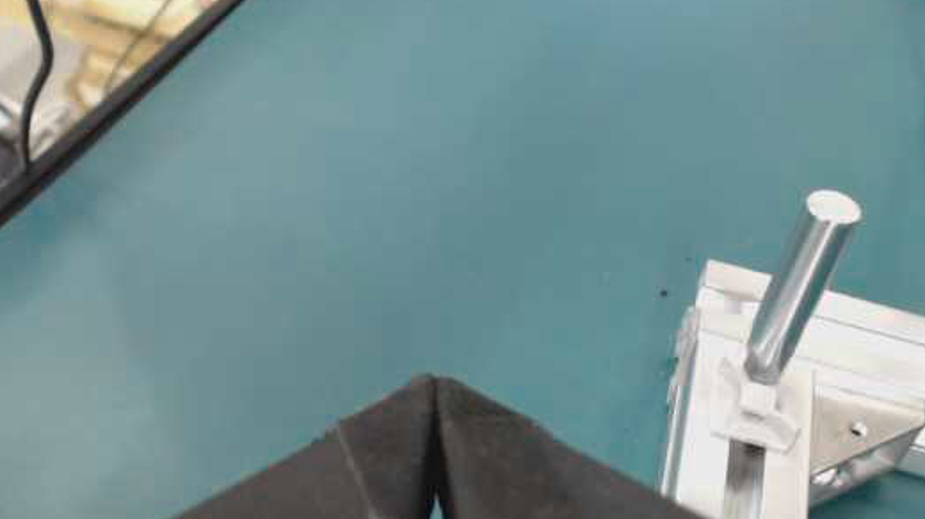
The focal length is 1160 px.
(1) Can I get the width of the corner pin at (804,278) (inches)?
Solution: 0.4 in.
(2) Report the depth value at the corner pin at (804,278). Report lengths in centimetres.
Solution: 24.0 cm.
